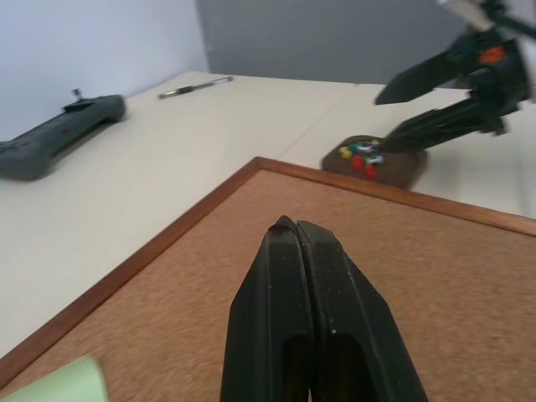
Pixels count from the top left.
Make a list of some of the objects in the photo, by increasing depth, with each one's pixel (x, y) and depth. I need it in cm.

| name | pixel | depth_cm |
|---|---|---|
| brown cork board | [457, 280] | 19.8 |
| brown tray | [400, 170] | 30.7 |
| colorful push pin | [369, 169] | 30.8 |
| colorful push pin | [358, 161] | 32.3 |
| colorful push pin | [376, 158] | 32.4 |
| colorful push pin | [345, 152] | 33.9 |
| colorful push pin | [365, 147] | 34.4 |
| colorful push pin | [353, 147] | 34.7 |
| dark gray electronic device | [30, 155] | 38.5 |
| black silver pen | [188, 89] | 62.6 |

